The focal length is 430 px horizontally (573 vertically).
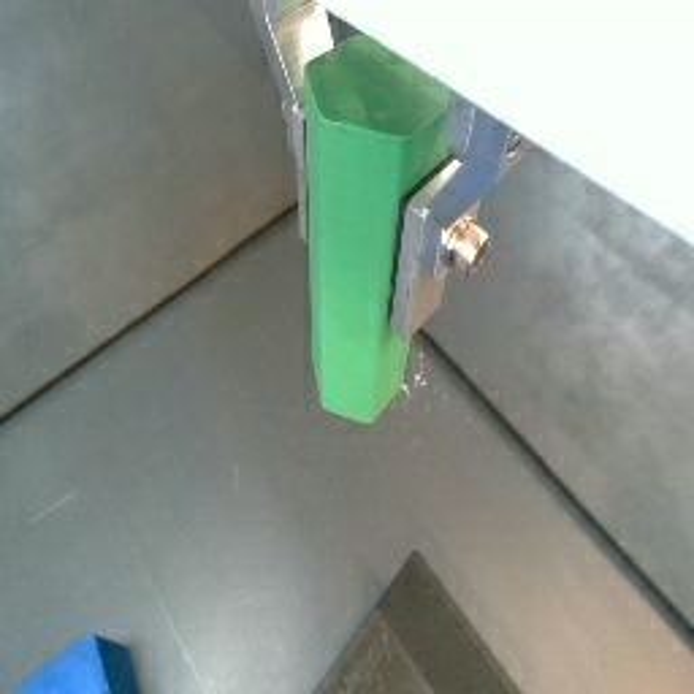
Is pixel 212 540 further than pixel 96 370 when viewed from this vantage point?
No

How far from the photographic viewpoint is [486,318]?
0.337m

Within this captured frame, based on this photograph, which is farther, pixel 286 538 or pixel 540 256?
pixel 540 256

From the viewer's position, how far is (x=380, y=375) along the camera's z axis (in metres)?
0.170

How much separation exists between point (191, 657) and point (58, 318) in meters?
0.209

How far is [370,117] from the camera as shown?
11.3cm

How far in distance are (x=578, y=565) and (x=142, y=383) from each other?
33.9 centimetres

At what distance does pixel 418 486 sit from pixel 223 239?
0.761 feet

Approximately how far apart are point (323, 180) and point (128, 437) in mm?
253

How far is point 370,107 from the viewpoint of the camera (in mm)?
115

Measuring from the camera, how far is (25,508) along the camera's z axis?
286 mm

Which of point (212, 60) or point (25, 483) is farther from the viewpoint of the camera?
point (212, 60)

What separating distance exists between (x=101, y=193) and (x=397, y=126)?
29.1cm

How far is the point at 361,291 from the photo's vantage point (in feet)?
0.511

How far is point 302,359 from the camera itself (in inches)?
13.85

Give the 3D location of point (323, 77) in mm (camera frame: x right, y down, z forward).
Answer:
(-4, -57, 117)

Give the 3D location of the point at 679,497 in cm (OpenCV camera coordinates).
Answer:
(22.5, 7.3, 27.8)

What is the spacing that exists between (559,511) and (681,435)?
0.086 meters

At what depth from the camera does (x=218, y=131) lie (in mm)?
366

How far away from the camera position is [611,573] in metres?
0.296

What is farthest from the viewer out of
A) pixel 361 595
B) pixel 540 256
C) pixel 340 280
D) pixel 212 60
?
pixel 212 60

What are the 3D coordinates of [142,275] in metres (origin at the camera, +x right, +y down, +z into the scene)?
(-0.161, -0.046, 0.347)

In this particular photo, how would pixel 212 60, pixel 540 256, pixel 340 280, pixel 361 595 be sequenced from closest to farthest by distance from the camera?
pixel 340 280, pixel 361 595, pixel 540 256, pixel 212 60
